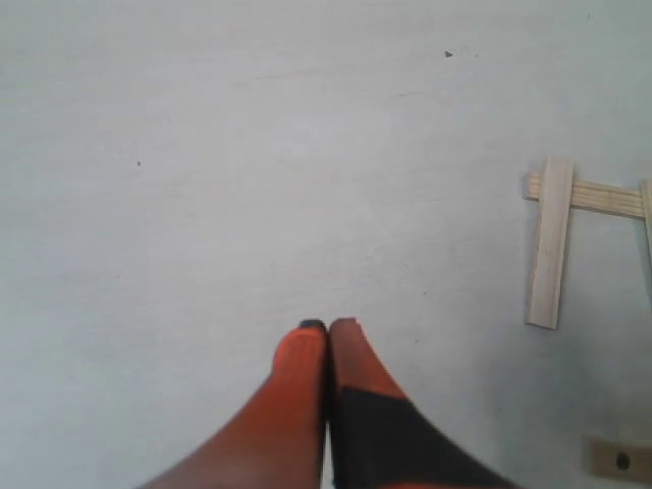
the surface at [471, 227] ↔ the surface at [623, 378] distance: 5.1 inches.
Distance (the surface at [350, 178], the surface at [643, 179]): 8.4 inches.
distance from camera to the surface at [350, 178]: 12.5 inches.
the surface at [643, 179] distance to camera: 14.2 inches.
viewer distance to the surface at [424, 184]: 12.8 inches.
the surface at [475, 348] depth: 11.8 inches.
